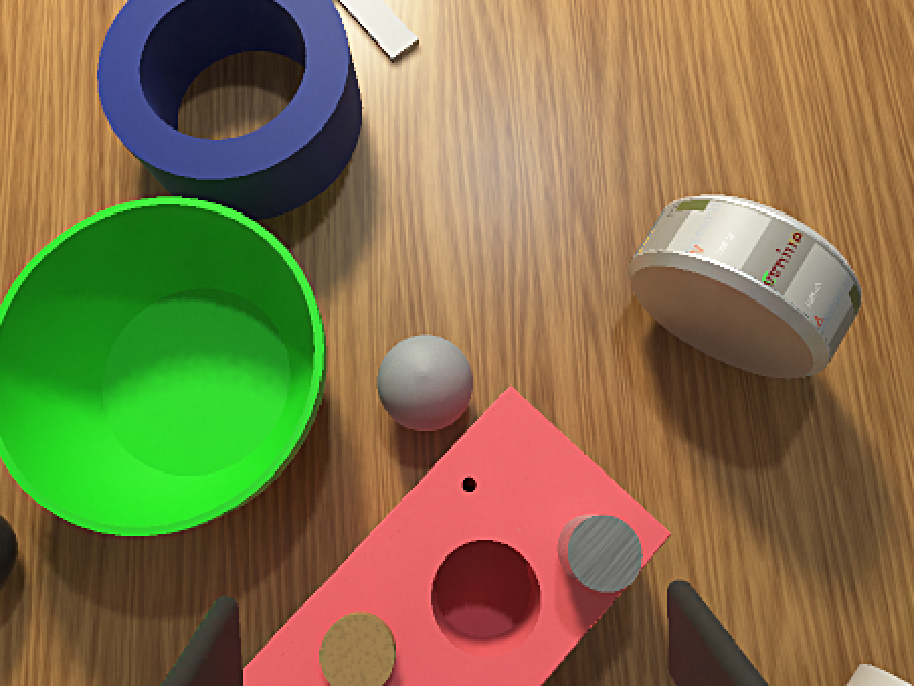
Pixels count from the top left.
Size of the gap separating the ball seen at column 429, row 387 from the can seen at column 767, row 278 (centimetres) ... 7.7
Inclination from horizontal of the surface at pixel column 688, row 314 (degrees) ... 90
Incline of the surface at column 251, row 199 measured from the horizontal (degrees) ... 90
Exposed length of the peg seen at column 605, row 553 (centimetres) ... 2.7
